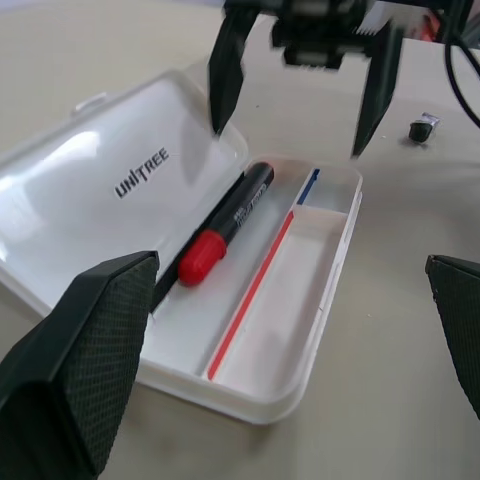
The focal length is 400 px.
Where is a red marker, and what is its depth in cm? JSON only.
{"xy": [209, 249], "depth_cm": 23.6}
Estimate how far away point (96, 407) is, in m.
0.07
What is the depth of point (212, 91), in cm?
24.3
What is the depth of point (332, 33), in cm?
22.2
